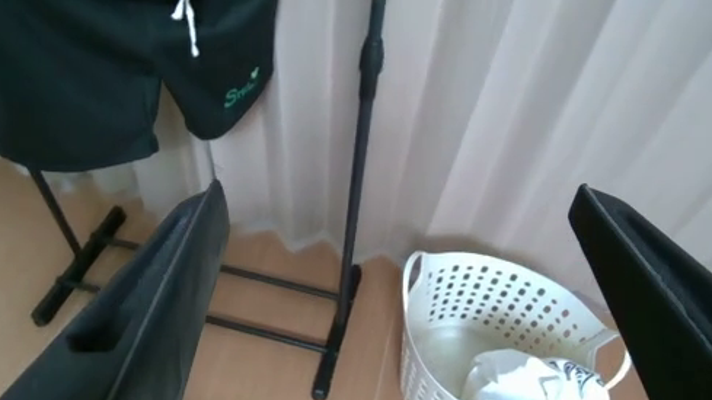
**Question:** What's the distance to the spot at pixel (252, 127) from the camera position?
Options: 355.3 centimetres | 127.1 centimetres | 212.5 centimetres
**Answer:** 127.1 centimetres

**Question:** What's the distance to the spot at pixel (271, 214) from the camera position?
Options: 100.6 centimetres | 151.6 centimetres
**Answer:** 151.6 centimetres

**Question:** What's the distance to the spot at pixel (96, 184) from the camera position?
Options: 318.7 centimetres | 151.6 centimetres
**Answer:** 151.6 centimetres

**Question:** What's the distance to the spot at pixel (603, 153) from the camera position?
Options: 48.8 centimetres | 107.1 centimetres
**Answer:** 107.1 centimetres

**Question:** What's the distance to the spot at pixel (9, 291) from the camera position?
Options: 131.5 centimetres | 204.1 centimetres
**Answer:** 131.5 centimetres

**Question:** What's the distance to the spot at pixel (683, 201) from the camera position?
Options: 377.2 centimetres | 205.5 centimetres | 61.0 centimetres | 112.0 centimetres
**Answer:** 112.0 centimetres

